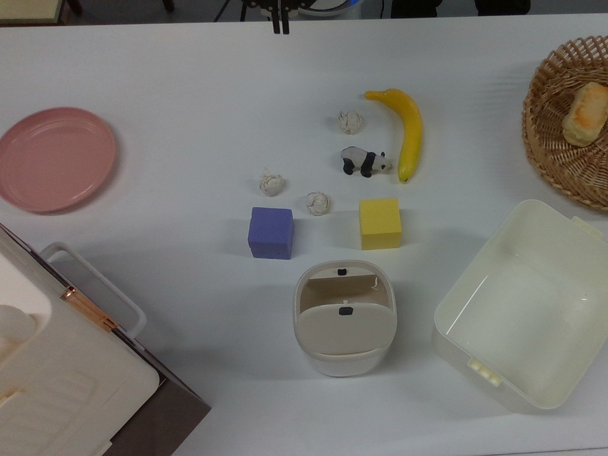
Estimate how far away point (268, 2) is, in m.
0.617
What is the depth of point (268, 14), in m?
0.640
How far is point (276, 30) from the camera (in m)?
0.657
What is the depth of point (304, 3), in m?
0.619
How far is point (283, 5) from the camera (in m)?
0.621
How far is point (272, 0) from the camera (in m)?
0.614
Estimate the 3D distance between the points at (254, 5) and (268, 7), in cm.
1.5
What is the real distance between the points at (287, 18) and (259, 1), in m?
0.038
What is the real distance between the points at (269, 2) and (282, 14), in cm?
2.2
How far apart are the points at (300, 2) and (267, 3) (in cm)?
3.6
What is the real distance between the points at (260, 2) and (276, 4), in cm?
2.4
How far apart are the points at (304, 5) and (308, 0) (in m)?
0.007
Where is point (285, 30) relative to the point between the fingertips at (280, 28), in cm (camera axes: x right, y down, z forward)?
0.8, 0.7, -1.2
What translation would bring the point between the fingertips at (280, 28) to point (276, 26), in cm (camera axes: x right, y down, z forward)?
-0.2, 0.5, -1.7
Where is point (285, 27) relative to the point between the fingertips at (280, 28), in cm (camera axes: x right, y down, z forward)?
0.8, 0.5, -1.5
